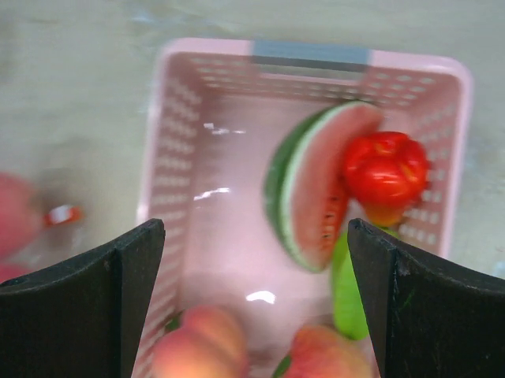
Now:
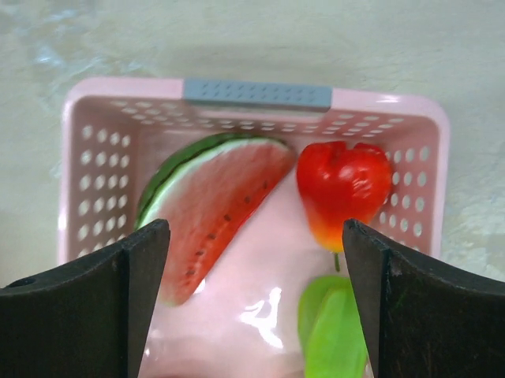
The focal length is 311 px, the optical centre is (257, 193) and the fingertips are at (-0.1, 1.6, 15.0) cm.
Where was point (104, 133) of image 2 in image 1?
[183, 88]
